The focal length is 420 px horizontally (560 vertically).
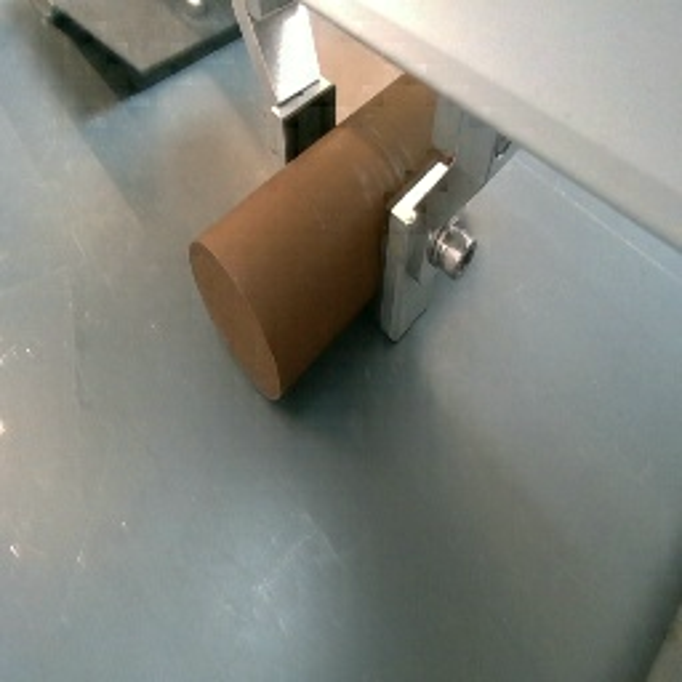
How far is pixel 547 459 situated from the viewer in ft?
0.393

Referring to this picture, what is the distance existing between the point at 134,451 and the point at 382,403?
75 mm

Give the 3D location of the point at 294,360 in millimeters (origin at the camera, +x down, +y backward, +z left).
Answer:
(4, -118, 11)

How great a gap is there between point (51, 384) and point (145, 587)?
0.202ft

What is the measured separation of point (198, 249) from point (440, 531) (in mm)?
88

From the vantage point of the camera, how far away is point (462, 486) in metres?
0.117

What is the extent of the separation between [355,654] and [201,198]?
0.446 ft

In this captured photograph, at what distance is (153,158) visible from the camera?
0.181 meters

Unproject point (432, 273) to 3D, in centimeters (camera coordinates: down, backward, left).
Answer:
(-1.6, -12.9, -3.1)

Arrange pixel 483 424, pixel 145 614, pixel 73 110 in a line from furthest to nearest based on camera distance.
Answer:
pixel 73 110
pixel 483 424
pixel 145 614

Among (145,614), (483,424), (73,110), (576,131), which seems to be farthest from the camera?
(73,110)

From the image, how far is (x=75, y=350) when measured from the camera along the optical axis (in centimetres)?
13.8

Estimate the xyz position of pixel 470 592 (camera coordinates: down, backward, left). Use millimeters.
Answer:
(48, -104, -35)

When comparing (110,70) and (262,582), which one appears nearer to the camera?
(262,582)

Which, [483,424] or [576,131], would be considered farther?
[483,424]

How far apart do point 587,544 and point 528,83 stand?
91 mm

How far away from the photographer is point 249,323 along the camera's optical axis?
0.371 feet

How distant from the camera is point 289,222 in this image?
112 mm

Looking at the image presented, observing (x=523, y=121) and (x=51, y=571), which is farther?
(x=51, y=571)

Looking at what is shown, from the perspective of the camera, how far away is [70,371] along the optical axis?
0.134 metres

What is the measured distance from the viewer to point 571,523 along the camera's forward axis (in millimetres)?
112

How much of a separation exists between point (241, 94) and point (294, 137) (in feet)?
0.266

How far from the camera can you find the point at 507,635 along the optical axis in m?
0.100
